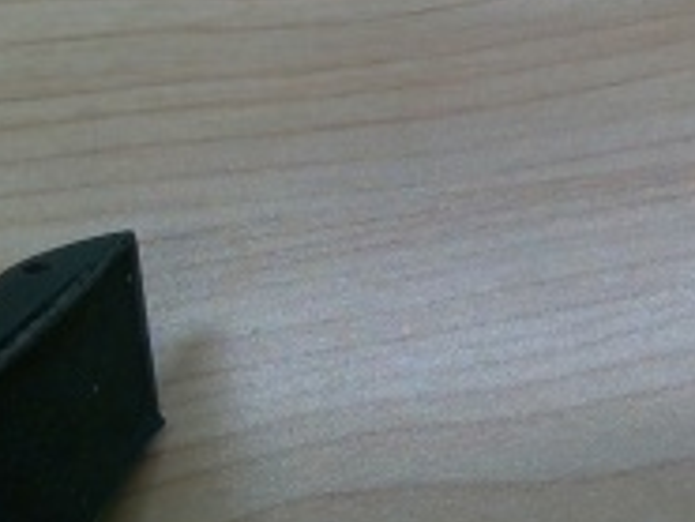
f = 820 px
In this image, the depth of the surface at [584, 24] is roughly 119 millimeters.
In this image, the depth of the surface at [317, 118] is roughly 119 millimeters.
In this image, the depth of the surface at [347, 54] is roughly 122 millimeters.
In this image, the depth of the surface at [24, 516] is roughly 71 millimeters.
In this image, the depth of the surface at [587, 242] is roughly 105 millimeters.
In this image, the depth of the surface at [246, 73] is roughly 123 millimeters.
